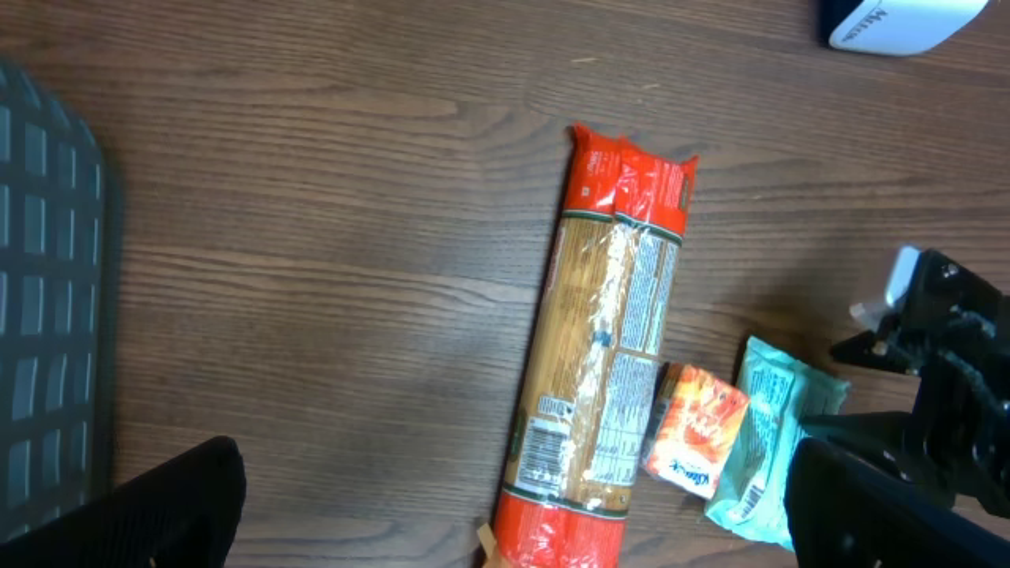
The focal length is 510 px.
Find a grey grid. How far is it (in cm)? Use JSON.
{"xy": [51, 156], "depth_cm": 25.1}
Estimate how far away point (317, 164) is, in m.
0.344
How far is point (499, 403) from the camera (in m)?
0.347
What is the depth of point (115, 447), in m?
0.314
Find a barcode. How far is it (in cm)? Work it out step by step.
Location: (542, 459)
Edges: (537, 490), (550, 424)
Size in pixels = √((550 - 537)² + (490 - 424)²) = 67 px
Real size ≈ 4.1 cm
Distance from the camera = focal length · real size / size in pixels = 510 · 4.1 / 67 = 31.2 cm
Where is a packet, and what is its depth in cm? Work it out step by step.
Location: (794, 392)
Edges: (739, 536), (799, 361)
Size in pixels = √((799 - 739)² + (536 - 361)²) = 185 px
Real size ≈ 12.5 cm
Distance from the camera = focal length · real size / size in pixels = 510 · 12.5 / 185 = 34.5 cm
